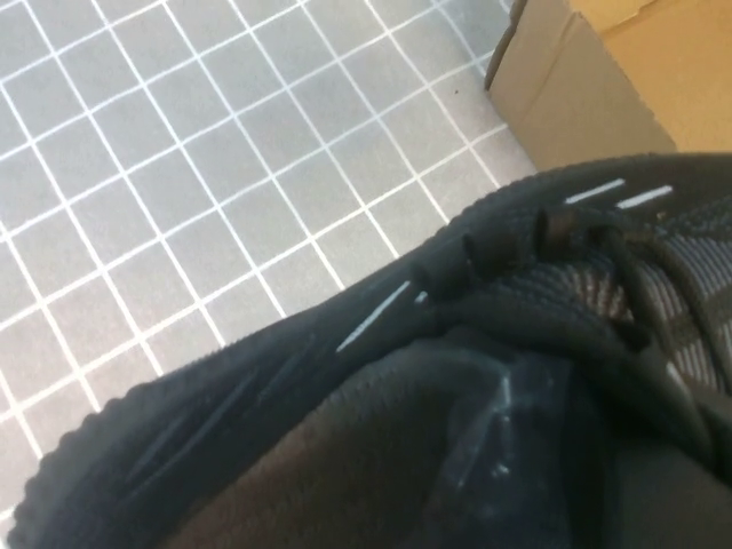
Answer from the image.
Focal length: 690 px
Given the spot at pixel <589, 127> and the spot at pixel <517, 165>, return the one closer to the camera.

the spot at pixel <589, 127>

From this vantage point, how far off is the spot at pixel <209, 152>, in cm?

43.7 centimeters

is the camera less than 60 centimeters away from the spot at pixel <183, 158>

yes

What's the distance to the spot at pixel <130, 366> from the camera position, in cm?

40.3 centimeters

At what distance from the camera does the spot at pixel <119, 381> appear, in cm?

40.1 centimeters

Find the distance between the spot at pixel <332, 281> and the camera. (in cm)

41.8 centimeters

